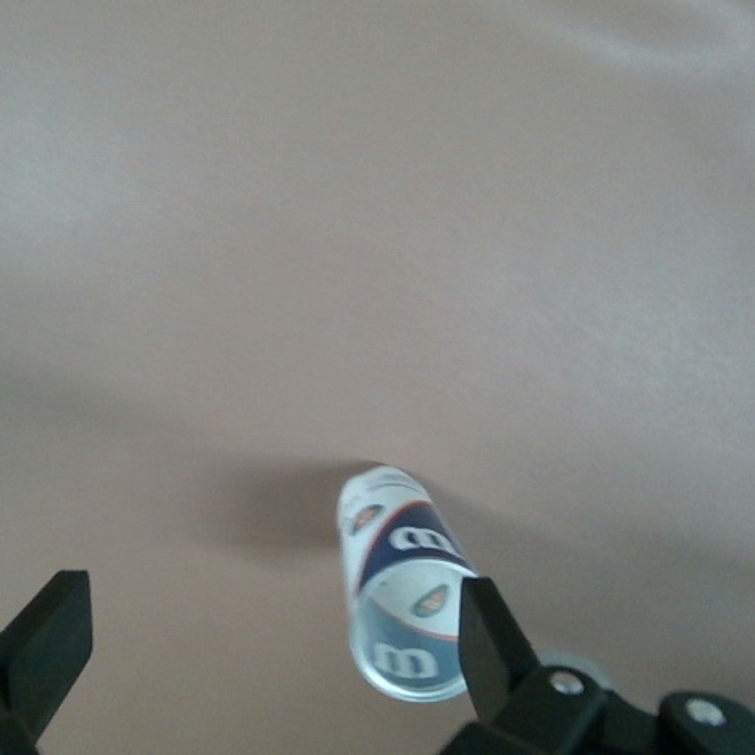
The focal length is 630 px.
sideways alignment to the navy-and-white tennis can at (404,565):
0.056 m right
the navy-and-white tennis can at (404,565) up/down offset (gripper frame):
0.051 m down
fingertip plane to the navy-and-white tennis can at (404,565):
0.157 m
